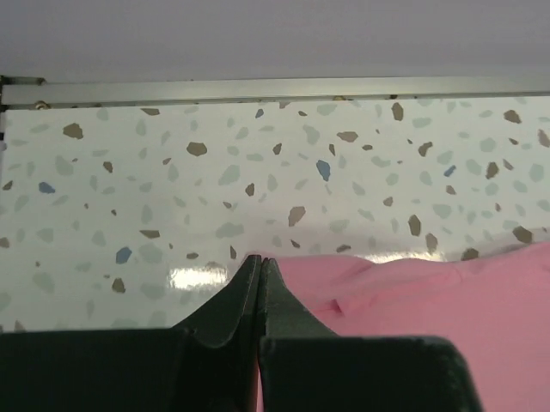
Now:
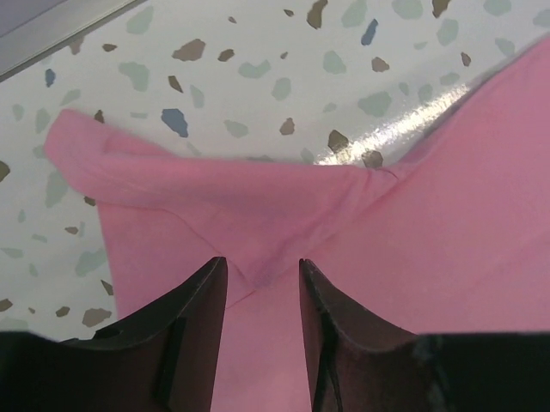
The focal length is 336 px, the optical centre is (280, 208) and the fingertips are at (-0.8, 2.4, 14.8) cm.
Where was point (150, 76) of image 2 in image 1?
[319, 139]
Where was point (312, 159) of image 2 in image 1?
[397, 226]
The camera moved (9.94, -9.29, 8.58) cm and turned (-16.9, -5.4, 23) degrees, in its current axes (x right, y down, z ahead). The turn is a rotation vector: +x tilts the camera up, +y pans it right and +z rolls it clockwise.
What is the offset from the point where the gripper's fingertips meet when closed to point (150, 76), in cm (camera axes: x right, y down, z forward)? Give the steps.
Same point in image 1: (319, 139)
Lens distortion: small
With the camera's turn undone = (319, 139) rotated by (16.9, 5.4, -23) degrees = (302, 8)
Shift in x = 302 - 150 = 152 px
Pixels from centre = 302 - 280 = 22 px
Depth = (focal length · move right - pixels from centre · move ahead) / shift = (336 · 9.94 - 22 · 8.58) / 152 = (3339.84 - 188.76) / 152 = 3151.08 / 152 = 20.7 cm
Right of the camera = (x - centre x) · depth / focal length = (150 - 280) · 20.7 / 336 = -8.0 cm
Down from the camera = (y - centre y) · depth / focal length = (76 - 208) · 20.7 / 336 = -8.1 cm
From the fingertips = (right, down, depth) - fingertips = (-8.0, -8.1, 20.7) - (-0.8, 2.4, 14.8) = (-7.2, -10.5, 5.9) cm
Between the fingers? no
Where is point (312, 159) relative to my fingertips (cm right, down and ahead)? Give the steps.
Same point in image 1: (397, 226)
Lens distortion: small
With the camera's turn undone = (397, 226) rotated by (16.9, 5.4, -23) degrees = (417, 67)
Shift in x = 417 - 312 = 105 px
Pixels from centre = 417 - 280 = 137 px
Depth = (focal length · move right - pixels from centre · move ahead) / shift = (336 · 9.94 - 137 · 8.58) / 105 = (3339.84 - 1175.46) / 105 = 2164.38 / 105 = 20.6 cm
Right of the camera = (x - centre x) · depth / focal length = (312 - 280) · 20.6 / 336 = 2.0 cm
Down from the camera = (y - centre y) · depth / focal length = (159 - 208) · 20.6 / 336 = -3.0 cm
From the fingertips = (right, down, depth) - fingertips = (2.0, -3.0, 20.6) - (-0.8, 2.4, 14.8) = (2.8, -5.4, 5.8) cm
Between the fingers? no
